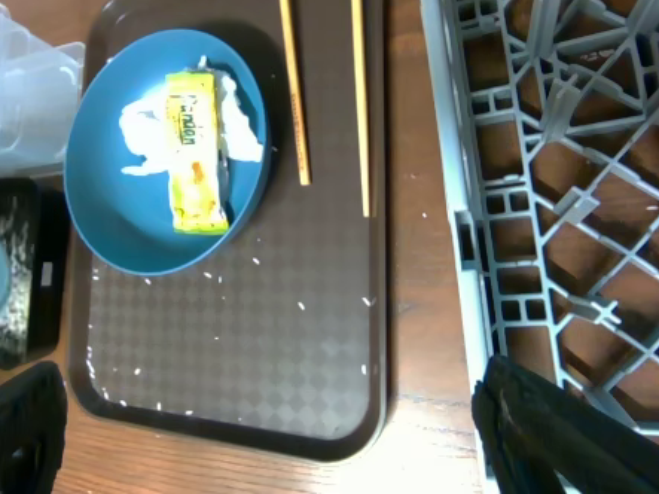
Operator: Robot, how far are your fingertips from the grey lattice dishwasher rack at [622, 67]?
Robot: 318mm away.
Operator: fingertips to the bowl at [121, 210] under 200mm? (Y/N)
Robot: N
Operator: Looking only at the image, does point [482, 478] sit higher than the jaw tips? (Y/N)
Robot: N.
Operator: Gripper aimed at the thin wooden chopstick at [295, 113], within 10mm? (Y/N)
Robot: N
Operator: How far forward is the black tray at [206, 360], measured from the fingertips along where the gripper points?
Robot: About 247mm along the axis.
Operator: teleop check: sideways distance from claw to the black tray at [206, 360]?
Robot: My estimate is 49mm left.
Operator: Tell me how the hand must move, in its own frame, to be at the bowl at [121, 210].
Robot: Go 131mm left, 100mm down and 331mm forward.
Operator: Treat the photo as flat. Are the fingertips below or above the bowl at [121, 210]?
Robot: The fingertips appear below the bowl at [121, 210] in the photo.
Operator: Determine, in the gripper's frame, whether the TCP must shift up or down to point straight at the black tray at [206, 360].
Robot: It's down in the gripper's frame.
